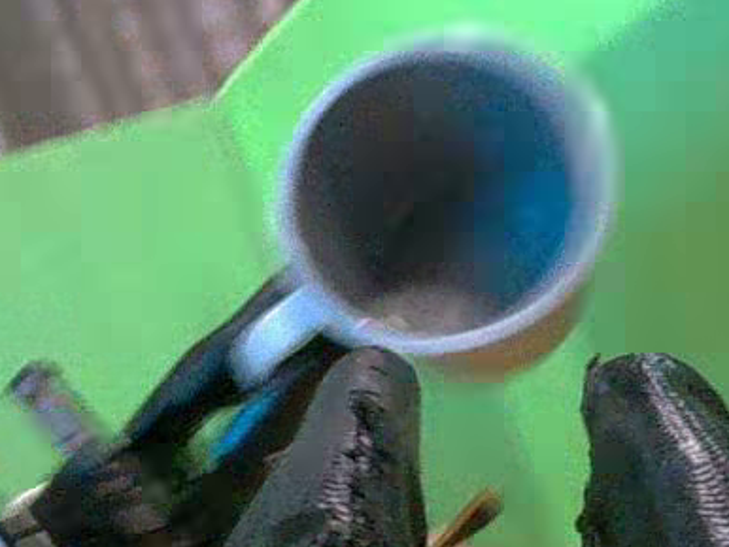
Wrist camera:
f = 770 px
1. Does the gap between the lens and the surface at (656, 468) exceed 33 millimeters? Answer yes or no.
Yes.
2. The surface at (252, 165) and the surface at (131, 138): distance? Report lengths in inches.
4.9 inches.
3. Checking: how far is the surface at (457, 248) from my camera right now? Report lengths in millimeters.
230 millimeters.
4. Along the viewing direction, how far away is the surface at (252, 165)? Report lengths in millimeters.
733 millimeters.
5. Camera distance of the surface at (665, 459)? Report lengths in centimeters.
7.0 centimeters.
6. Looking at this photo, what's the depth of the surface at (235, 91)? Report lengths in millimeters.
714 millimeters.
